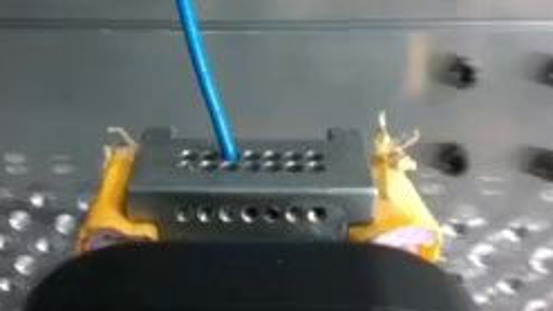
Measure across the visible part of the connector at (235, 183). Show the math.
Real size ≈ 4.3 cm
Opposite edges: (130, 183), (372, 183)
Apparent size = 372 − 130 = 242 px
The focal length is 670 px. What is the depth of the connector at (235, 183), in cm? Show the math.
Distance from the camera = focal length × real size ÷ apparent size = 670 × 4.3 ÷ 242 = 11.9 cm
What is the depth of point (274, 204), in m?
0.12
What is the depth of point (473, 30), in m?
0.21
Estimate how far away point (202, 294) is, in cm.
7.9
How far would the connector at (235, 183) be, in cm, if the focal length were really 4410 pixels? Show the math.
Distance from the camera = focal length × real size ÷ apparent size = 4410 × 4.3 ÷ 242 = 78.4 cm
